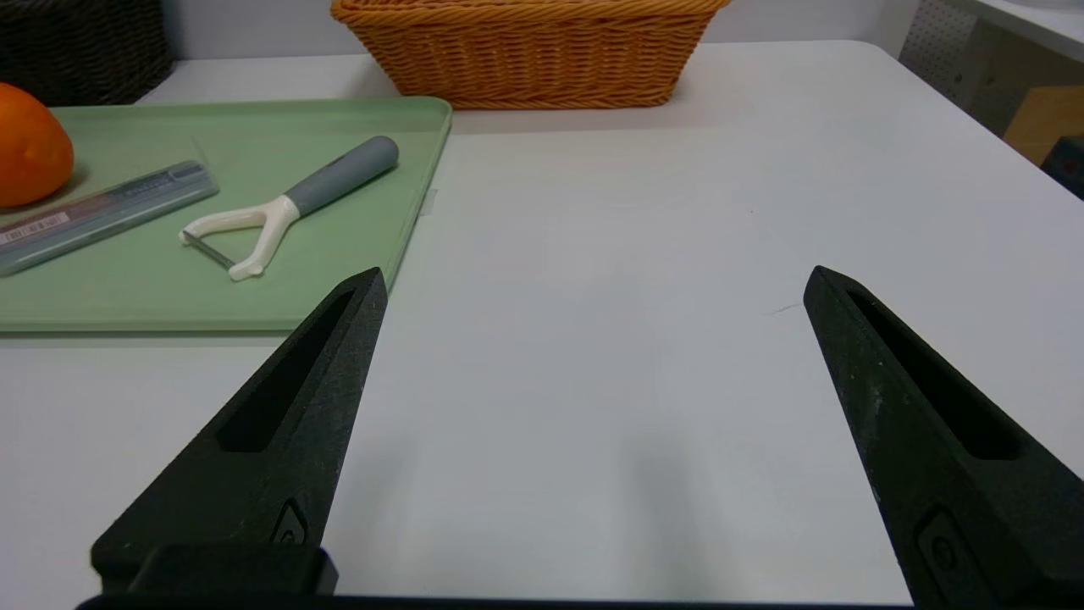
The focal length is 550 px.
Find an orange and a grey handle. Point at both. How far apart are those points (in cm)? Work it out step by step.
Orange: pixel (35, 145), depth: about 34.8 cm
Grey handle: pixel (370, 159), depth: about 36.1 cm
Difference across the image: about 21.1 cm
Depth difference = 36.1 - 34.8 = 1.3 cm
Straight-line distance = sqrt(difference across the image^2 + depth difference^2) = sqrt(21.1^2 + 1.3^2) = 21.1 cm
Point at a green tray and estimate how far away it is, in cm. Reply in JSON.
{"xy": [137, 282], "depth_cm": 30.2}
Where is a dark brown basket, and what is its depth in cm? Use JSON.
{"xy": [85, 49], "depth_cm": 44.7}
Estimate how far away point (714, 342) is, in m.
0.254
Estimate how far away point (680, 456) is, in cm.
21.1
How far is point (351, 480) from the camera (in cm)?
20.9
